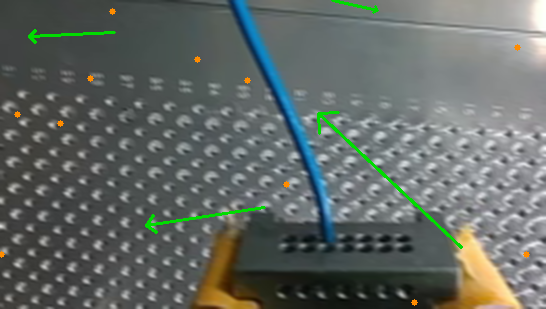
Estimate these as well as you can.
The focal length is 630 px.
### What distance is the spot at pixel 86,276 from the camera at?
about 49.6 cm

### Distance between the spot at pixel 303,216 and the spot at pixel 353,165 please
about 5.4 cm

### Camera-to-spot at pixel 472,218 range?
about 45.4 cm

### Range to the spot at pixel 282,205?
about 46.4 cm

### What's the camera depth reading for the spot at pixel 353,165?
about 45.1 cm

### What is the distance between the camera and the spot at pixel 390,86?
about 43.1 cm

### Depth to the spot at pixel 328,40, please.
about 42.6 cm

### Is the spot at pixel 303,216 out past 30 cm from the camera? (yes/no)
yes

